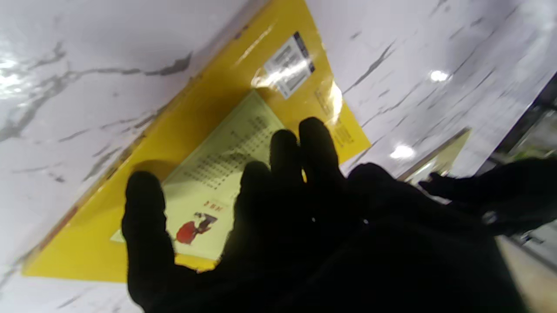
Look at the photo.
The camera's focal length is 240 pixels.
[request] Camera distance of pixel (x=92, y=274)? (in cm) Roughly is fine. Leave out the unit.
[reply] 15
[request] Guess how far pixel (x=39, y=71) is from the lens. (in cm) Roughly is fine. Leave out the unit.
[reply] 9
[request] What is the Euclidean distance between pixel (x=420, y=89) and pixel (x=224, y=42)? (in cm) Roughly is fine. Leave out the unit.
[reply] 26
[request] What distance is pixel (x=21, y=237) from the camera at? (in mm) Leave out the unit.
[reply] 117
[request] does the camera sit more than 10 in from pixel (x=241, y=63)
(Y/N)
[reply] N
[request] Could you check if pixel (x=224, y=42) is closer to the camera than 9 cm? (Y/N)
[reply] N
